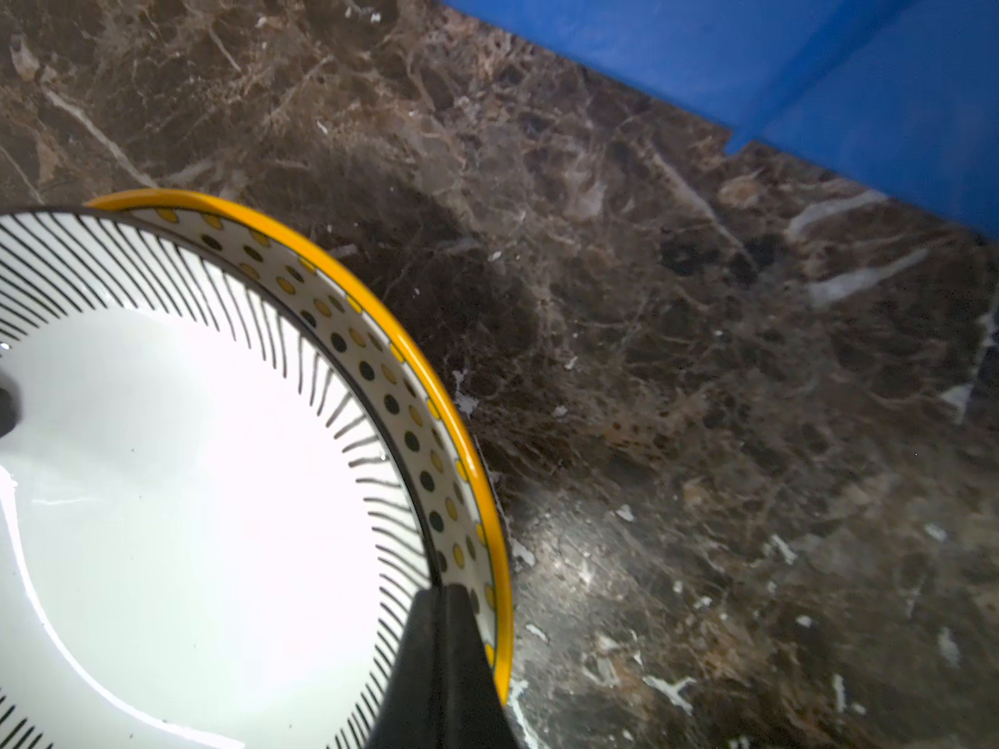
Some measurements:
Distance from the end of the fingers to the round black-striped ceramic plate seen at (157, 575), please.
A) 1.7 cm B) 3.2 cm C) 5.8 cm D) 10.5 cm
D) 10.5 cm
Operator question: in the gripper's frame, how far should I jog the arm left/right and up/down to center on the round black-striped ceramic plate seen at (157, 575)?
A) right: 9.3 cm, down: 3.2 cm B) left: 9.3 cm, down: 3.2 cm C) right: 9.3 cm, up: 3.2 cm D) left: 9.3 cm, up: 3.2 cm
B) left: 9.3 cm, down: 3.2 cm
